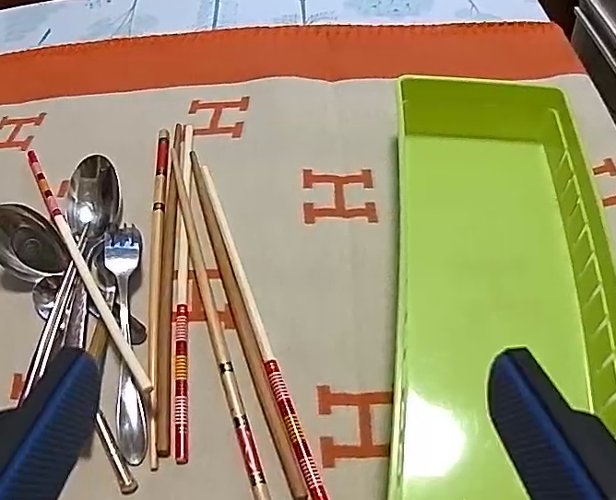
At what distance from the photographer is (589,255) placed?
294mm

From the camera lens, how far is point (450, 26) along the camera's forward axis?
1.535 ft

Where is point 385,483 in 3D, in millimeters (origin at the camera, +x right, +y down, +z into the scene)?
(37, 113, 255)

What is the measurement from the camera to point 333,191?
1.193 feet

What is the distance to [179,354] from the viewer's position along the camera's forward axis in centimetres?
29.5

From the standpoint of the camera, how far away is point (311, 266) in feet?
1.083

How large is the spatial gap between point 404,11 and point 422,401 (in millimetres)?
380

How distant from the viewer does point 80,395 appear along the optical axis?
10.5 centimetres

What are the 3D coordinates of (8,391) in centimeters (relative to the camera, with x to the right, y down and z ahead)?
(-17.0, 8.5, 28.6)

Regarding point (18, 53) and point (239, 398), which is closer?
point (239, 398)

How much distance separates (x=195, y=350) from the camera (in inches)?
11.83

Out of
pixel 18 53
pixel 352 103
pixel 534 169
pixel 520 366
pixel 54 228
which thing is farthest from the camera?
pixel 18 53

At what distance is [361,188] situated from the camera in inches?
14.33

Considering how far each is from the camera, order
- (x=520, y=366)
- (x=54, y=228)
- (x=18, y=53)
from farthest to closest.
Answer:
1. (x=18, y=53)
2. (x=54, y=228)
3. (x=520, y=366)

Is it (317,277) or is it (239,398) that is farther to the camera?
(317,277)

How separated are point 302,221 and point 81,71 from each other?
10.50 inches

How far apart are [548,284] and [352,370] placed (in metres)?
0.125

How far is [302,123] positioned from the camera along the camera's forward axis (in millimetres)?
402

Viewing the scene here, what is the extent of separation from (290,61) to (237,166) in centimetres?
12.4

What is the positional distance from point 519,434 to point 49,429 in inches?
3.47

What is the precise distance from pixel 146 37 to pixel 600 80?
913 mm

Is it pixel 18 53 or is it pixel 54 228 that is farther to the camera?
pixel 18 53

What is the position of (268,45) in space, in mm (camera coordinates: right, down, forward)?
(-33, -175, 462)
